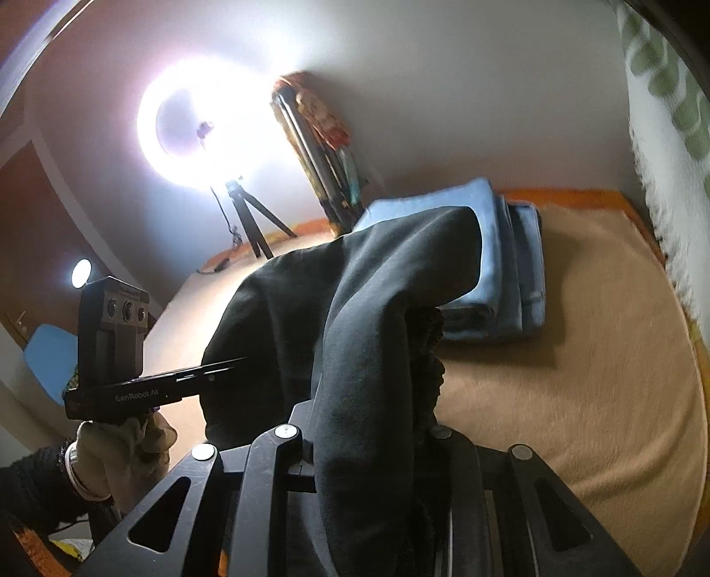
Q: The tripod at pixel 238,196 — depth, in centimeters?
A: Approx. 52.3 cm.
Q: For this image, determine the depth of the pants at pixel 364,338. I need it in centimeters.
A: Approx. 8.5 cm.
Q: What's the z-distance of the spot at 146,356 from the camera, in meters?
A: Approx. 0.622 m.
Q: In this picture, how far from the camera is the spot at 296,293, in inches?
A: Approx. 8.0 in.
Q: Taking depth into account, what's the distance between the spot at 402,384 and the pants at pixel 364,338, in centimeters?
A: Approx. 1.9 cm.
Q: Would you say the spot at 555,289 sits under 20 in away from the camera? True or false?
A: True.
